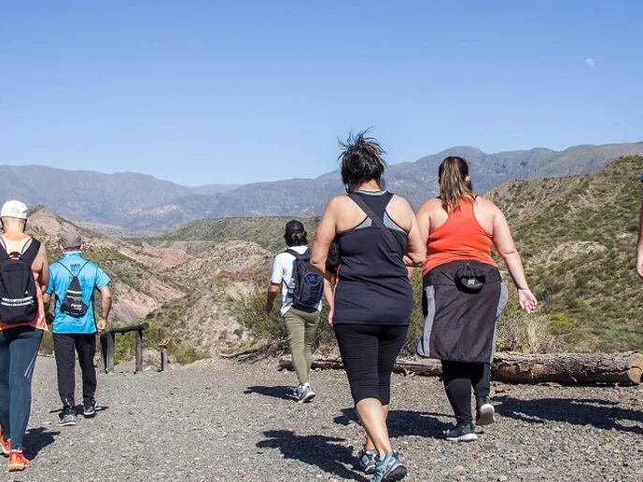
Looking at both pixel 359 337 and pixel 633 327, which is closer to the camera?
pixel 359 337

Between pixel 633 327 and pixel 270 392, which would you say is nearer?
pixel 270 392

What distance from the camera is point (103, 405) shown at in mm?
9451

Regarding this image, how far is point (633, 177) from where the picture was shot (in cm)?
4782

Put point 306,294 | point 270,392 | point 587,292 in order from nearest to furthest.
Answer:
1. point 306,294
2. point 270,392
3. point 587,292

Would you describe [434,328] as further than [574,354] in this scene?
No

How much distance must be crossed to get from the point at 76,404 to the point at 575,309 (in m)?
23.2

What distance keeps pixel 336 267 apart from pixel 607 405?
3443 mm

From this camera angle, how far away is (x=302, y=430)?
6.99 metres

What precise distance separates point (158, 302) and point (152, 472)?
6433 cm

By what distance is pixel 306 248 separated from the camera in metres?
8.44

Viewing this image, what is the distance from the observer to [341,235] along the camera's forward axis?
4854mm

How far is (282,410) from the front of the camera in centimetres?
818

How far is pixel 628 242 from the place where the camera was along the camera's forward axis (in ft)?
121

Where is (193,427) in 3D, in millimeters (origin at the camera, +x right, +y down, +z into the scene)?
(-1169, 1707, 7491)

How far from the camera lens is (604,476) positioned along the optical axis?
487 centimetres

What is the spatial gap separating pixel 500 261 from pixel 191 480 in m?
31.7

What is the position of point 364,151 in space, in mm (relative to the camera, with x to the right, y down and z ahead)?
(262, -548, 5047)

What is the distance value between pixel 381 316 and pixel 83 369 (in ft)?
15.0

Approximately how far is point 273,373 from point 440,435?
18.8ft

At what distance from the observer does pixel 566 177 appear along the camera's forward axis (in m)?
55.1

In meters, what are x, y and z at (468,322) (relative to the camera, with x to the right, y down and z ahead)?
(1.00, 0.55, 5.65)

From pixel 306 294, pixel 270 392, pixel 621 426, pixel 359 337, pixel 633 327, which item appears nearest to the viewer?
pixel 359 337
